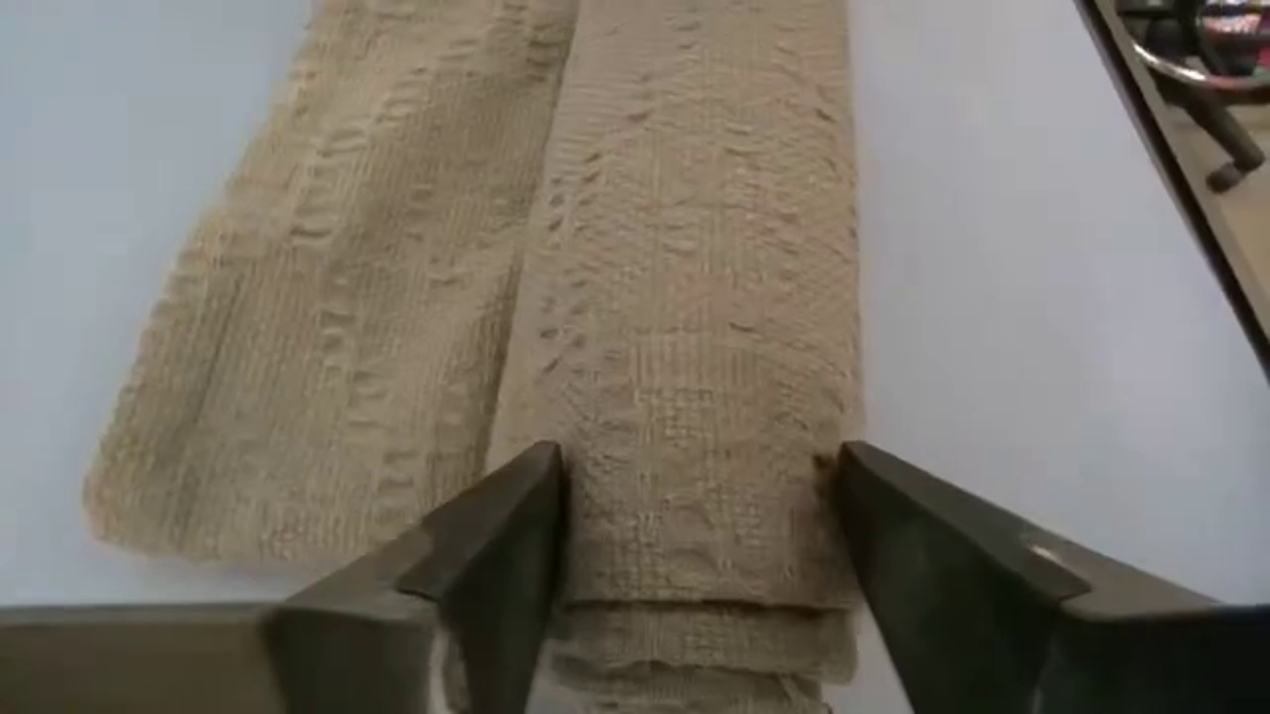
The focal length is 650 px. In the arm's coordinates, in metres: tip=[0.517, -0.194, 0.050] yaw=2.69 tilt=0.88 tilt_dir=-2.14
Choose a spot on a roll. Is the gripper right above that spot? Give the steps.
Roll: at (298, 357)
Where the gripper would land: (700, 475)
Gap right in the picture: about -0.078 m
Gap up in the picture: about 0.029 m
Picture right, in the arm's axes = (cos(yaw), sin(yaw)) = (cos(2.69), sin(2.69)) = (-0.900, 0.436)
Picture up, in the arm's axes = (-sin(yaw), cos(yaw)) = (-0.436, -0.900)
Move = gap right * picture right + gap up * picture up = -0.078 * (-0.900, 0.436) + 0.029 * (-0.436, -0.900) = (0.058, -0.060) m
Goal = tip + move = (0.517, -0.194) + (0.058, -0.060) = (0.575, -0.254) m
Distance to move = sqrt(0.058^2 + (-0.060)^2) = 0.083 m
Lined up (within 0.02 m)? 0.083 >= 0.02, so no
